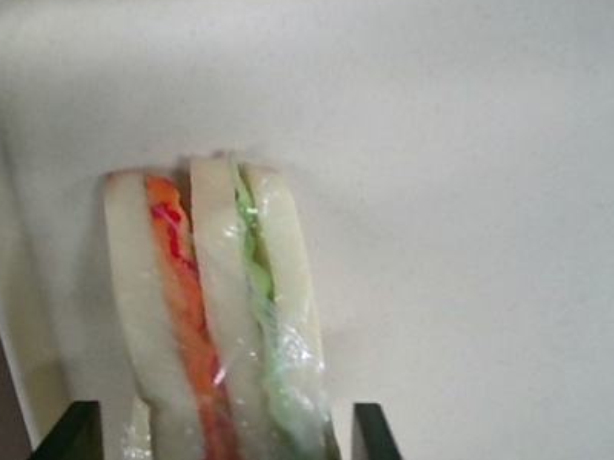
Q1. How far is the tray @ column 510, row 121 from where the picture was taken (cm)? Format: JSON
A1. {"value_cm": 19.0}

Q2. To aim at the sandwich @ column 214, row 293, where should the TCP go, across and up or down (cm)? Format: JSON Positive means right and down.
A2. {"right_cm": -0.3, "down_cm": -3.9}

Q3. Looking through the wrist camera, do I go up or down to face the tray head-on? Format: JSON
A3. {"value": "up"}

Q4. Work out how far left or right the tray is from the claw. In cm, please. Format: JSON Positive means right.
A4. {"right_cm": 8.8}

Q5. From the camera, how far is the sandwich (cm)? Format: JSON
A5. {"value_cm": 15.0}

